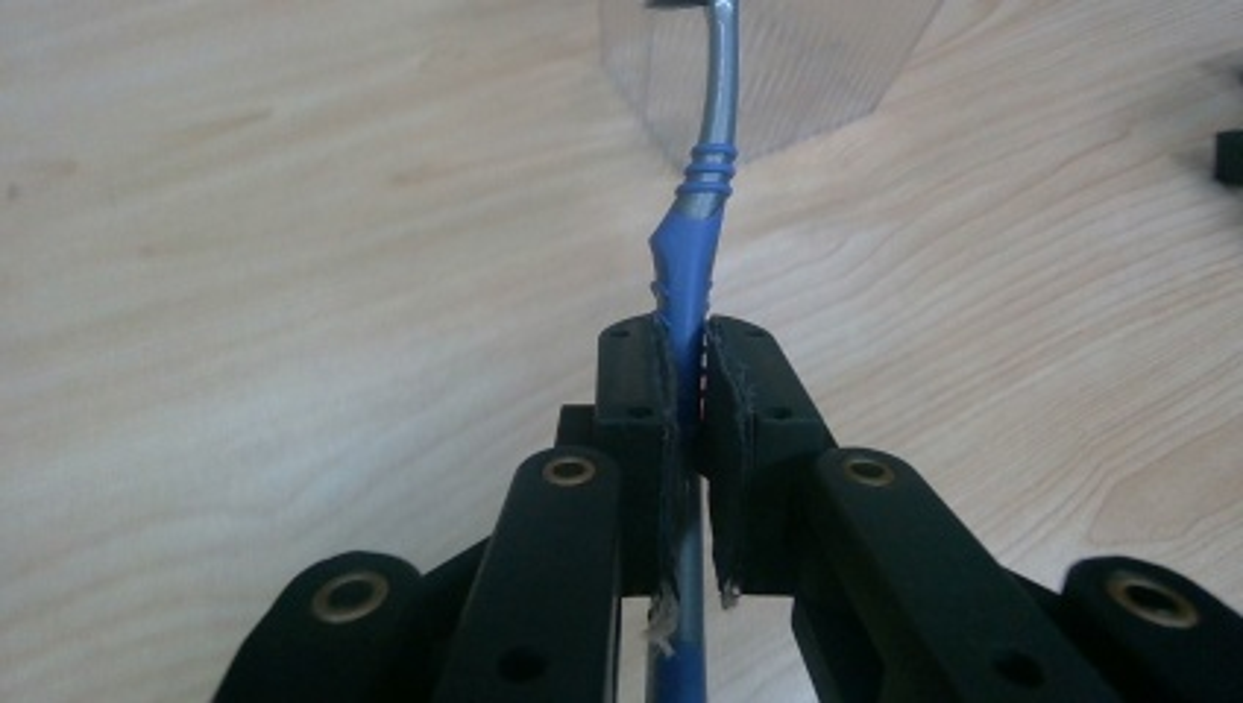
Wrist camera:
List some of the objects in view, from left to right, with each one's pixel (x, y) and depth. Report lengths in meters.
1. black plastic part: [291, 654]; 0.061 m
2. black plastic part: [537, 622]; 0.062 m
3. black plastic part: [763, 432]; 0.093 m
4. clear plastic container: [810, 68]; 0.228 m
5. black plastic part: [942, 619]; 0.062 m
6. black plastic part: [1147, 628]; 0.063 m

